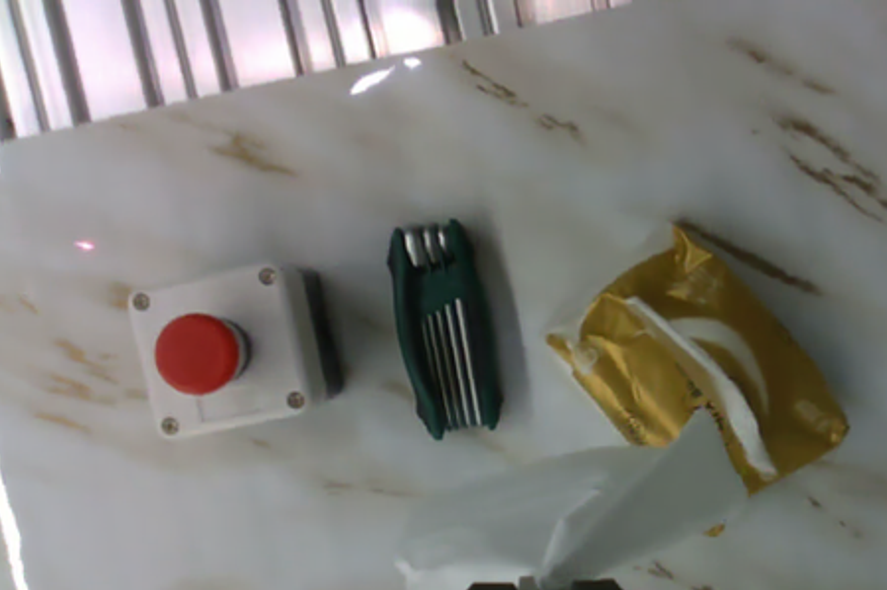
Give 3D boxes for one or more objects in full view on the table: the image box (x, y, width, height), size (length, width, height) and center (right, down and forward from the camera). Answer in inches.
1. gold tissue packet: [547, 225, 300, 268]; [5.0, 3.6, 2.6]; [4.9, 1.6, 16.9] in
2. green hex key set: [387, 219, 115, 221]; [4.2, 1.8, 0.9]; [0.1, 0.7, 18.3] in

